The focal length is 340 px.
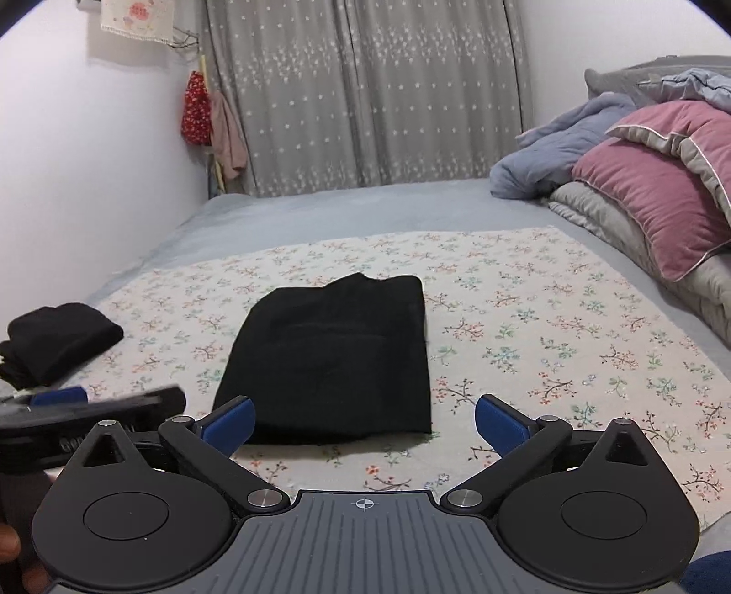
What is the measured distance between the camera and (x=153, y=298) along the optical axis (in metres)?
0.64

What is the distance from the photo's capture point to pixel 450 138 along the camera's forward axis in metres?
2.05

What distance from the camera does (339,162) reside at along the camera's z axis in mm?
2118

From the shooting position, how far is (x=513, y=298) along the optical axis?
1.534 feet

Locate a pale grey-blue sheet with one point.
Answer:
(320,206)

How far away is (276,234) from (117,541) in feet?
3.04

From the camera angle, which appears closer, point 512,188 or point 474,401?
point 474,401

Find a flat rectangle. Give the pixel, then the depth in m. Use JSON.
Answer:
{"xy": [338, 357], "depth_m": 0.384}

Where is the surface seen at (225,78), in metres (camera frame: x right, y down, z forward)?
(-0.989, -1.661, 1.809)

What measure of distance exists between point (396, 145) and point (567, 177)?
4.907 ft

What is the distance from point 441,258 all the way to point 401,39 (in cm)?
208.4

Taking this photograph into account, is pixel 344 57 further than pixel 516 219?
Yes

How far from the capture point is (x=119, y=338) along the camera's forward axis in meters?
0.50

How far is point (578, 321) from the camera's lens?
40.8 cm

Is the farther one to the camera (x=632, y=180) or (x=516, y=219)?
(x=516, y=219)

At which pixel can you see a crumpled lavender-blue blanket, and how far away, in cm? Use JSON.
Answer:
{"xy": [548, 151], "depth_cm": 88.4}

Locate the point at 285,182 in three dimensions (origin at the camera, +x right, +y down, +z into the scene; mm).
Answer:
(-557, -915, 2162)

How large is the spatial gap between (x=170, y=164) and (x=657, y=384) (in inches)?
102.09

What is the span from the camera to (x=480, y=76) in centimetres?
185.0

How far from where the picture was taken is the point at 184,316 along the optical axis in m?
0.54

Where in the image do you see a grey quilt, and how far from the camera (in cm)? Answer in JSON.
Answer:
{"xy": [608, 220], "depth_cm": 60.4}
